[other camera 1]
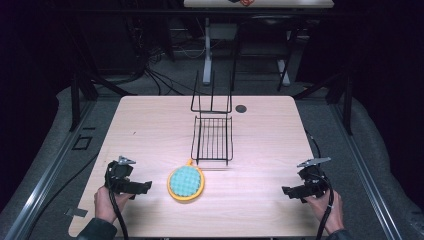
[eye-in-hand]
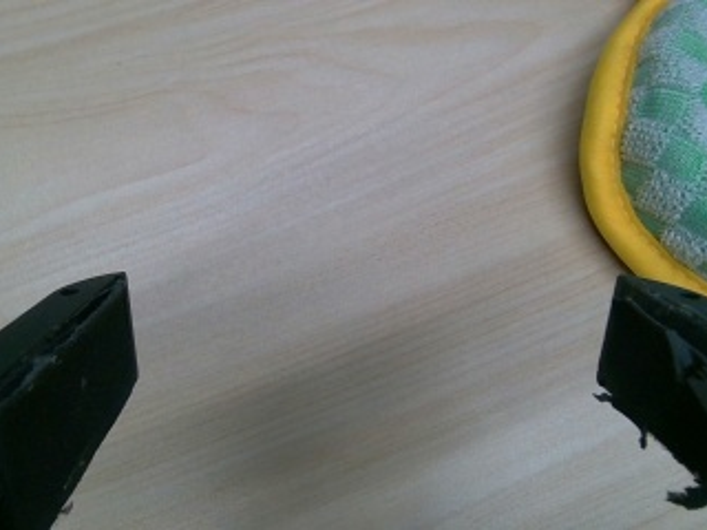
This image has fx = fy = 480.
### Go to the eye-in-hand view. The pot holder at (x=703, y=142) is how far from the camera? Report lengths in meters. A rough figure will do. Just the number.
0.14

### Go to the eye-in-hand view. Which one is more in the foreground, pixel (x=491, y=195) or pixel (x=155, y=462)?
pixel (x=155, y=462)

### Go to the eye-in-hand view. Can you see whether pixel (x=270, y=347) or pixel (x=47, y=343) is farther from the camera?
pixel (x=270, y=347)

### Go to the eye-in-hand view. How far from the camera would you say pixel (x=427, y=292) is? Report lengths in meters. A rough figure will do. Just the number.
0.15

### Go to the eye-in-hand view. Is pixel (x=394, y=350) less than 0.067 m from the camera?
No.

